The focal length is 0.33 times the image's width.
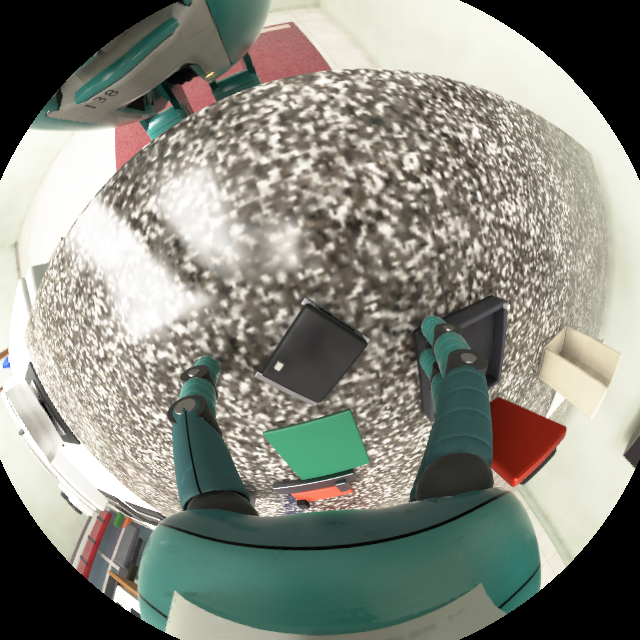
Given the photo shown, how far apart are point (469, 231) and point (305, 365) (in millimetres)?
160

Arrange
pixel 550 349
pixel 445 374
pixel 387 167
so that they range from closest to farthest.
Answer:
1. pixel 445 374
2. pixel 387 167
3. pixel 550 349

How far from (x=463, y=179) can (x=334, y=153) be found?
103mm

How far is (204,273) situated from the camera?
0.399 ft

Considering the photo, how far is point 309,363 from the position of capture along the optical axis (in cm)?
13.6

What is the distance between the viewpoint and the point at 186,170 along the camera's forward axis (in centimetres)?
9.7

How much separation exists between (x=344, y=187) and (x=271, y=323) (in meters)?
0.100

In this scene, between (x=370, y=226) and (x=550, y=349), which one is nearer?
(x=370, y=226)

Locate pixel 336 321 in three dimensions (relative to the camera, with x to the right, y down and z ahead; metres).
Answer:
(0.010, 0.001, 0.132)

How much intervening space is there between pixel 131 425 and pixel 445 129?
0.442 metres

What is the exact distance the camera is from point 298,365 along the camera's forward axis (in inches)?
5.35

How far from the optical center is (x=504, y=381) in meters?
0.181

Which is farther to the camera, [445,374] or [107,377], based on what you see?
[107,377]

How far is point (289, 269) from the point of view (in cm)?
12.6

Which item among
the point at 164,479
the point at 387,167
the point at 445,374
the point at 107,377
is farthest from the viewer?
the point at 164,479

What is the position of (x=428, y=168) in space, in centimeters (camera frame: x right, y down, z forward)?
(7.7, -10.8, 10.9)

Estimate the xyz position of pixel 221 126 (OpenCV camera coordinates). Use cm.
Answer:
(-6.7, -13.2, 8.9)

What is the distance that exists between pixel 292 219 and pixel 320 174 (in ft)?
0.113

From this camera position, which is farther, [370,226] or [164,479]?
[164,479]

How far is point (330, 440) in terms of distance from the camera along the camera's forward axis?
17.1 cm

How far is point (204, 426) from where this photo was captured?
63 mm

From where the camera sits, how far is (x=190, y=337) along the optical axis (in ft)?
0.441

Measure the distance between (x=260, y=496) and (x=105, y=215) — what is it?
0.367 metres
